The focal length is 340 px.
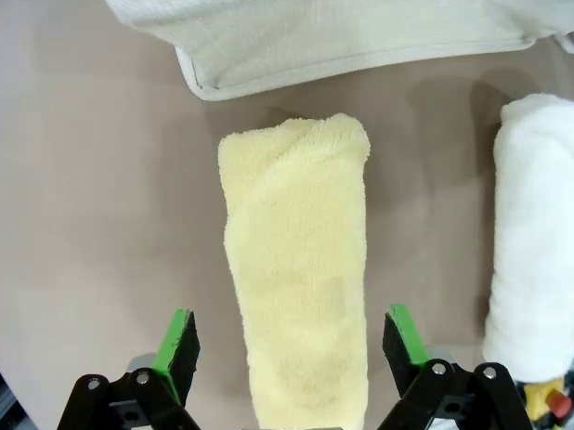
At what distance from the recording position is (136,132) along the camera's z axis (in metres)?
0.208

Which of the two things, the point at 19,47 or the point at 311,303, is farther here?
the point at 19,47

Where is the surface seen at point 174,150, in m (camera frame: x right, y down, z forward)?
(-0.074, -0.043, 0.212)

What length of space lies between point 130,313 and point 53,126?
6.05 inches

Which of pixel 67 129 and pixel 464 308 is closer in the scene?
pixel 67 129

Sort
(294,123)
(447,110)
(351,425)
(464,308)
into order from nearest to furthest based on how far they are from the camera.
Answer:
(294,123), (351,425), (447,110), (464,308)

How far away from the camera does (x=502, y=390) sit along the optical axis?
0.242ft

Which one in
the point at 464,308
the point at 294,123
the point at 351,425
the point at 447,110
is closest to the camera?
the point at 294,123

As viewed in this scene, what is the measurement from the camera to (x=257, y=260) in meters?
0.166

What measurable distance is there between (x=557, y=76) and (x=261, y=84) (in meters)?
0.263

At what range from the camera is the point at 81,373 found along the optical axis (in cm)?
23.7

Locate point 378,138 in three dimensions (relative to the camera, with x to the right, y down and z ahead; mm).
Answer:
(61, -51, 217)

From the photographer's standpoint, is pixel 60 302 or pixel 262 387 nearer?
pixel 262 387

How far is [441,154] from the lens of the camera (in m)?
0.221

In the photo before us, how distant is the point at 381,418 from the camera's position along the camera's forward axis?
0.260m

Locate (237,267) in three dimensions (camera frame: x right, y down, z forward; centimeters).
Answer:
(-2.6, 2.7, 17.3)

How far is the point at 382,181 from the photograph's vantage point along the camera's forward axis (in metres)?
0.222

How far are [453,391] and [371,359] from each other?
0.575 ft

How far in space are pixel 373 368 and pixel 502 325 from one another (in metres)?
0.108

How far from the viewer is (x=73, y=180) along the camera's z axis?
0.690ft

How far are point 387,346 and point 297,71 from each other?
0.545ft

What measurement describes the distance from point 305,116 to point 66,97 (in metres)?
0.175

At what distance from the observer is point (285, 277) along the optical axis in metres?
0.164
